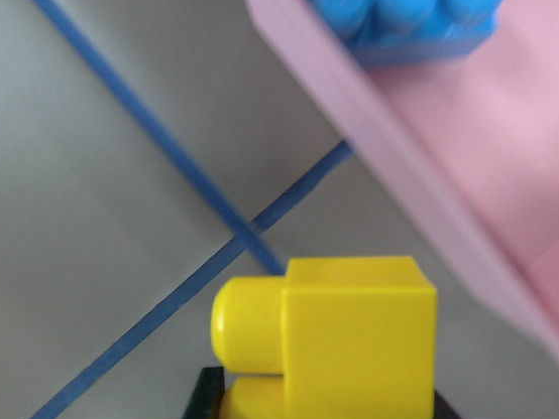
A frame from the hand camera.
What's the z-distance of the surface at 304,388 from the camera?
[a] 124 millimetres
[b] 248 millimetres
[a] 124 millimetres
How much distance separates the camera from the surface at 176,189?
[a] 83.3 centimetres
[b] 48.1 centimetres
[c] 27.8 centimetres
[c] 27.8 centimetres
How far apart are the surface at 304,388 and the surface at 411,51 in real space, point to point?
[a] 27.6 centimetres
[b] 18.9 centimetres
[b] 18.9 centimetres
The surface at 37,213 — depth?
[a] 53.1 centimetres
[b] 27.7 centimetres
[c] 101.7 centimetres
[b] 27.7 centimetres
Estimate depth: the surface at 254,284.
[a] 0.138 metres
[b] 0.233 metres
[a] 0.138 metres
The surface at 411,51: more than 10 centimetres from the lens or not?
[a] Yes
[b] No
[a] Yes
